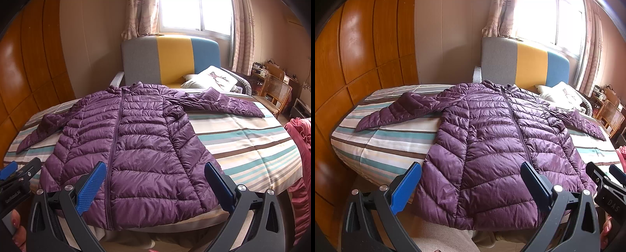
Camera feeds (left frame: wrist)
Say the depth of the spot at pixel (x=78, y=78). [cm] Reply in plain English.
Maybe 140.1 cm.

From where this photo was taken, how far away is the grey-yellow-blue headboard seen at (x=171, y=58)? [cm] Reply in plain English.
Estimated at 107.6 cm.

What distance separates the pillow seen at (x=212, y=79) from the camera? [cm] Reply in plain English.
82.8 cm or so.

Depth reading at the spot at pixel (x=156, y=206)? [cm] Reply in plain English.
Approximately 14.1 cm.

